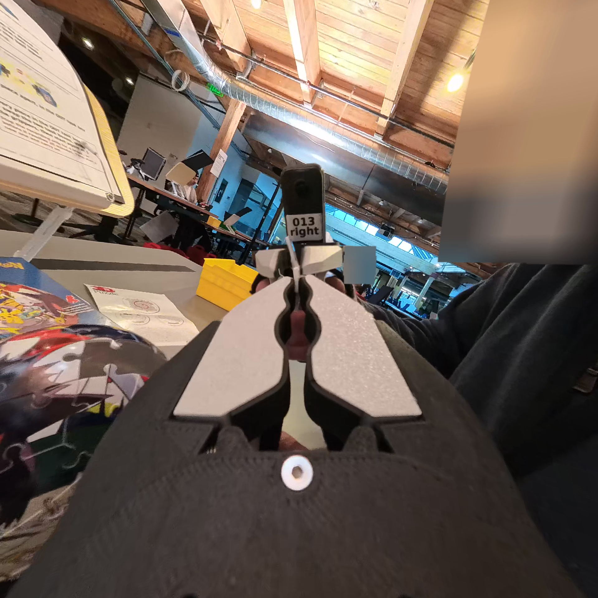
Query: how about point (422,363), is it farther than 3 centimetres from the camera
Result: yes
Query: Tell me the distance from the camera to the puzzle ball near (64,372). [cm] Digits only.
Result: 12.2
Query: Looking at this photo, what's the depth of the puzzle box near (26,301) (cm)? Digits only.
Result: 26.9
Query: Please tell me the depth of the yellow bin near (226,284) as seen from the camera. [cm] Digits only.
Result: 65.6
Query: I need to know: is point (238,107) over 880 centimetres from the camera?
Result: no
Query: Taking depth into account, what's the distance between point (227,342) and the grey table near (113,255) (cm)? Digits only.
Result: 76.3
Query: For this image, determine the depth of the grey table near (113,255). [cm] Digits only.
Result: 67.0
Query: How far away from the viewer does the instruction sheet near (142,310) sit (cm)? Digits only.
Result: 47.2
